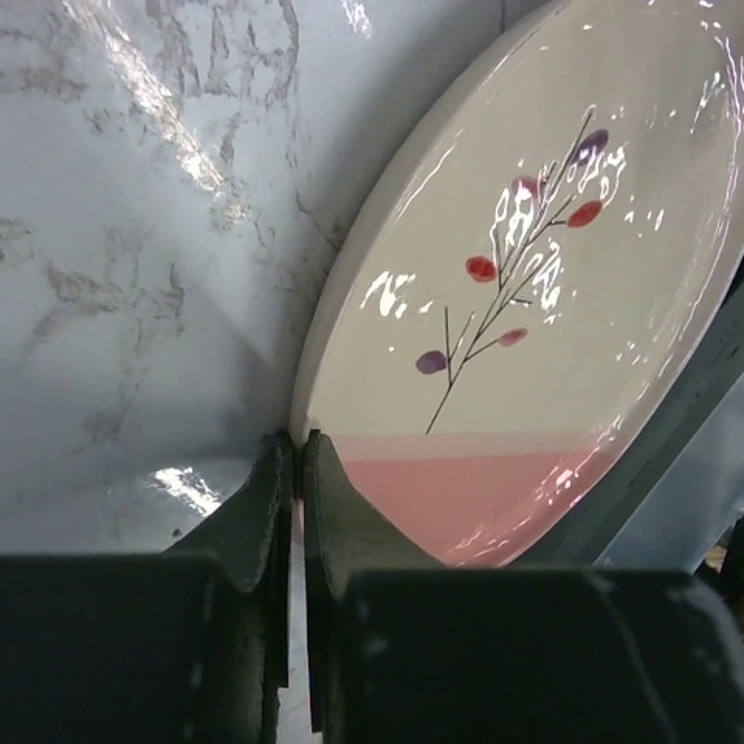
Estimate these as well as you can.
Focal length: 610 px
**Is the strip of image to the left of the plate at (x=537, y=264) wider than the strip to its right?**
yes

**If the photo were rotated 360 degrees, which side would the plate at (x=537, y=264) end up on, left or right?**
right

